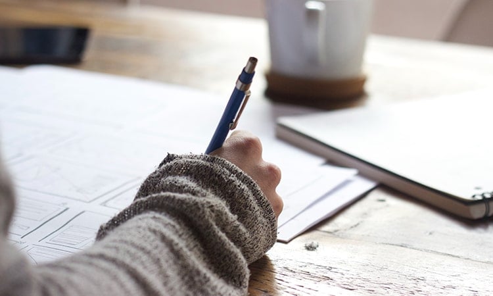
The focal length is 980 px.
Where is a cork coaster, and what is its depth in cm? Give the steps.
Position in the image: (313, 89)
Edge pixels: (267, 88), (364, 91)
Size in pixels = sqrt((364 - 267)^2 + (91 - 88)^2) = 97 px
Actual size: about 10.9 cm
Depth = focal length * actual size / size in pixels = 980 * 10.9 / 97 = 110.1 cm
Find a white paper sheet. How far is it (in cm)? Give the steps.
Position in the image: (325, 206)
Edge pixels: (277, 238), (371, 180)
Size in pixels = sqrt((371 - 277)^2 + (238 - 180)^2) = 110 px
Actual size: about 8.7 cm
Depth = focal length * actual size / size in pixels = 980 * 8.7 / 110 = 77.5 cm
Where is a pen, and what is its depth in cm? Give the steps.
Position in the image: (234, 106)
Edge pixels: (208, 153), (256, 58)
Size in pixels = sqrt((256 - 208)^2 + (153 - 58)^2) = 106 px
Actual size: about 7.8 cm
Depth = focal length * actual size / size in pixels = 980 * 7.8 / 106 = 72.1 cm
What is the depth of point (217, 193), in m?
0.655
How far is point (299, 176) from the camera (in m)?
0.834
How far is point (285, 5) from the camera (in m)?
1.034
